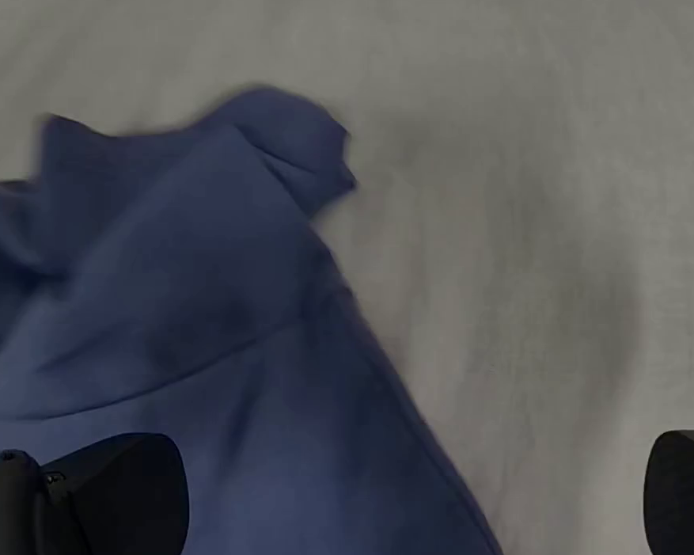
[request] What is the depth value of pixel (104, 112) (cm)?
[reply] 17.7 centimeters.
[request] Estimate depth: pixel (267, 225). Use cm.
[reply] 17.0 centimeters.
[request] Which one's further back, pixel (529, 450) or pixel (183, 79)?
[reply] Pixel (183, 79).
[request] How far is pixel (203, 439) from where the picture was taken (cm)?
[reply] 14.2 centimeters.
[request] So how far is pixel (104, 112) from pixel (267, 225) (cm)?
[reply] 9.6 centimeters.
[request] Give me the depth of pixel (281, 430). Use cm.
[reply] 13.6 centimeters.
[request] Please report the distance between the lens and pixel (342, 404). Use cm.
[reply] 13.8 centimeters.
